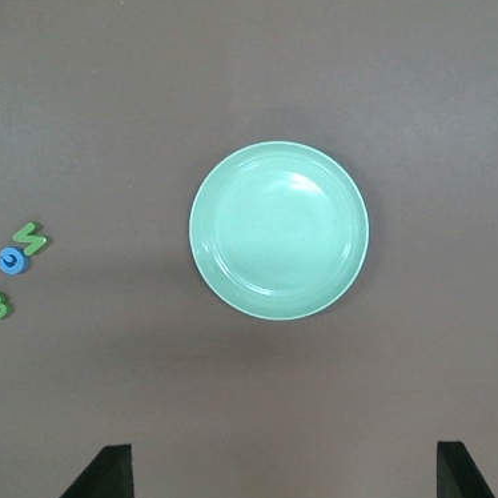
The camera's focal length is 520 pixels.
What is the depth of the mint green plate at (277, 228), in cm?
57.5
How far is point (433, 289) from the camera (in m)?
0.601
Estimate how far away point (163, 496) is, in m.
0.651
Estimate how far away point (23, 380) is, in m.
0.632
